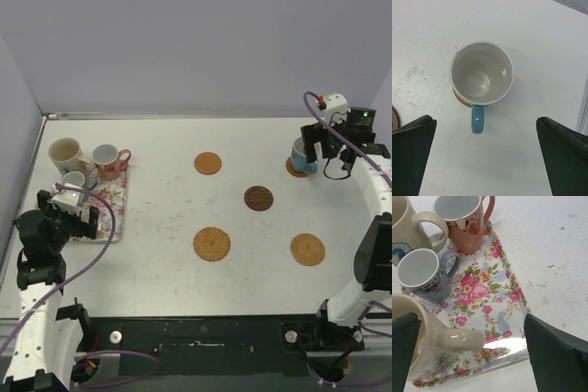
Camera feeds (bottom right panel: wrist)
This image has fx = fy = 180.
Would you say the salmon-pink cup at (469, 233) is less than 31 cm from the gripper's fingertips? (yes/no)
Yes

What's the lateral misalignment of the floral tray at (495, 319) relative to the jaws, in centimetres?
3.8 cm to the right

What's the along-axis gap between the gripper tips and the small grey cup at (420, 271), in centimetres?
13.7 cm

What direction, left or right, puts the gripper in line with the small grey cup at (420, 271)?
Left

how far in front of the tool tip is the floral tray at (495, 319), along the approach
Use centimetres.
8.0 cm

